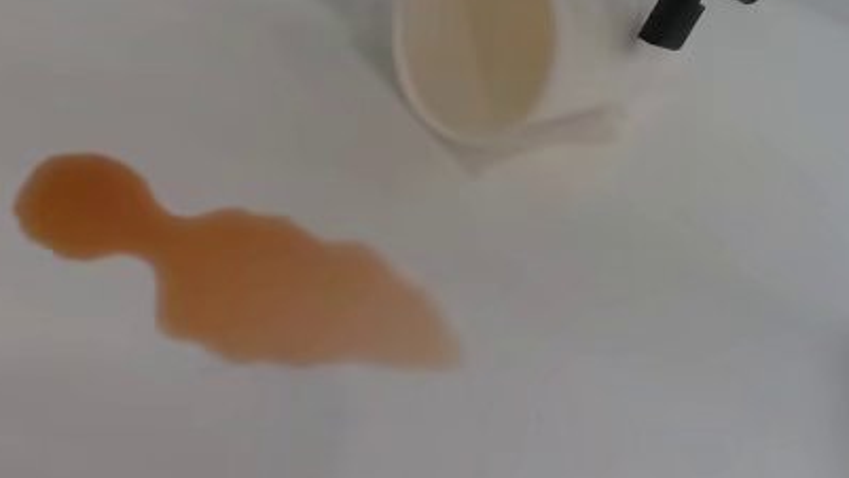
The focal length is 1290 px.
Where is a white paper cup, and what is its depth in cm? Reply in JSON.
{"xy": [517, 26], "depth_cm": 44.0}
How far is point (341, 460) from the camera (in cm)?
31.0
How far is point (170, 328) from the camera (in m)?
0.326
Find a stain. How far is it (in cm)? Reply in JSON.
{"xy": [255, 290], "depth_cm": 34.4}
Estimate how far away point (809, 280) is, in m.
0.424
